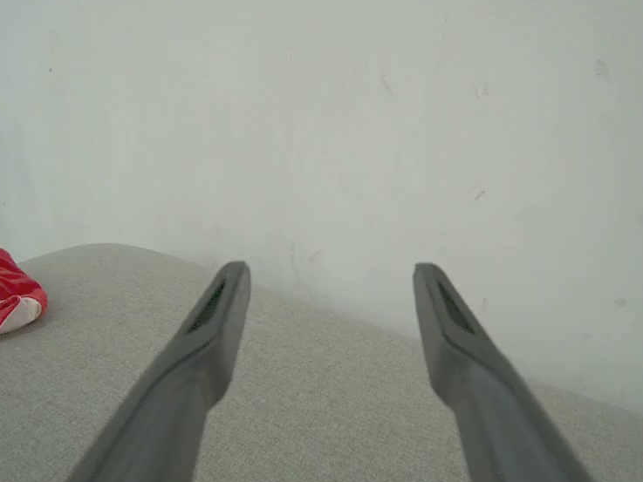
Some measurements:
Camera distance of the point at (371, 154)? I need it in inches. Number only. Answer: 19.3
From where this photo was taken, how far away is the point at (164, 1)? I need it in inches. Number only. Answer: 22.0
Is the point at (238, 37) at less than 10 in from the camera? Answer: no
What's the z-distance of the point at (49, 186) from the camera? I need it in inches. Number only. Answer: 34.5
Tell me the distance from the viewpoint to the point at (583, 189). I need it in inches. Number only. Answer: 15.4
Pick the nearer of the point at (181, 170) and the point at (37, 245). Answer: point at (181, 170)
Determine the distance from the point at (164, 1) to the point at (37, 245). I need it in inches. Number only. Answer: 27.6
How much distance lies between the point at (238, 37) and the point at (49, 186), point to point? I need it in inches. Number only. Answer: 23.4
